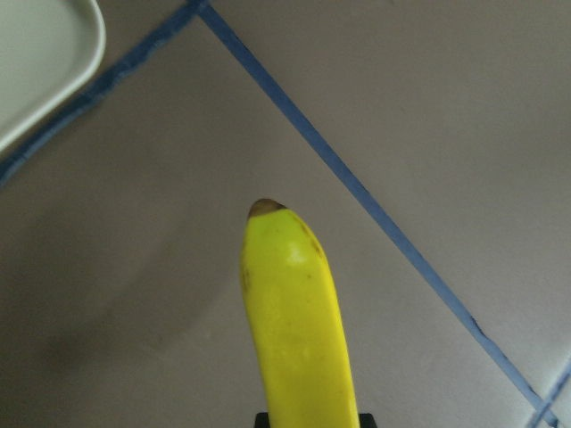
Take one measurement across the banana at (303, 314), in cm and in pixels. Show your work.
True size ~ 3.2 cm
Endpoints: (250, 325), (338, 307)
Size in pixels = sqrt((338 - 250)**2 + (325 - 307)**2) = 90 px
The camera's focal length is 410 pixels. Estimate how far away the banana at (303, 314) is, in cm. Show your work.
Distance = focal length * true size / size in pixels = 410 * 3.2 / 90 = 14.6 cm
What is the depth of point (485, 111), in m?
0.319
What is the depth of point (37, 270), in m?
0.224
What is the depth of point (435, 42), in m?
0.301
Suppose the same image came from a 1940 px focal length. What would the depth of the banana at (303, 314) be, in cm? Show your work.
Distance = focal length * true size / size in pixels = 1940 * 3.2 / 90 = 69.0 cm
